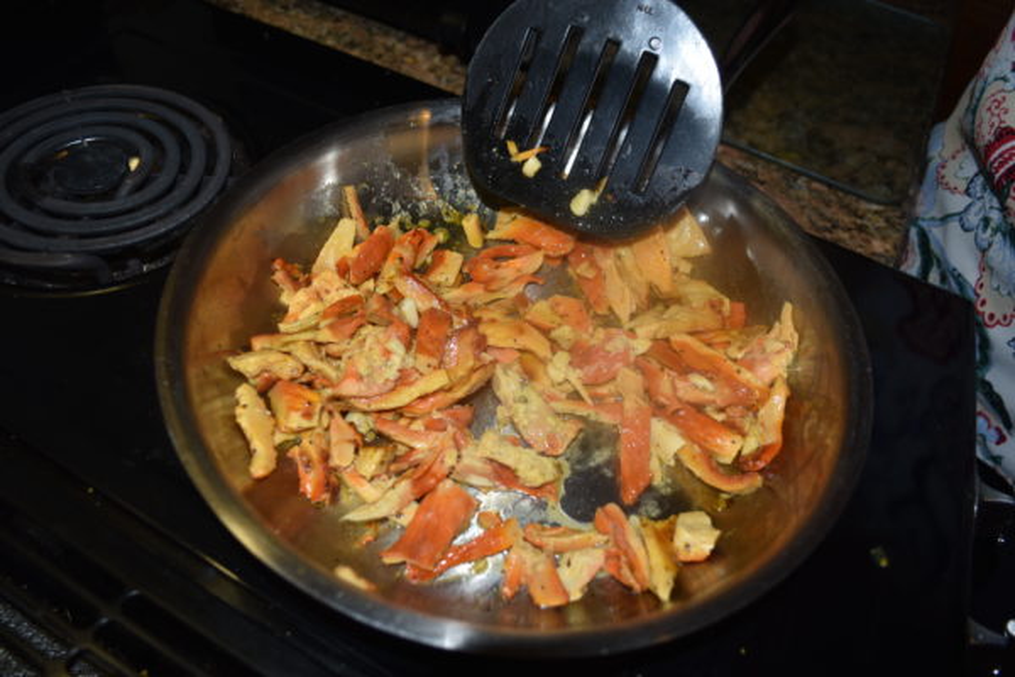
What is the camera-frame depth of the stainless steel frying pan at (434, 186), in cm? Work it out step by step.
Edges: (154, 378), (870, 378)
Real size across the view ≈ 29.9 cm
Size in the image = 870 - 154 = 716 px
Focal length ≈ 820 px
Depth = focal length · real size / size in the image = 820 · 29.9 / 716 = 34.2 cm
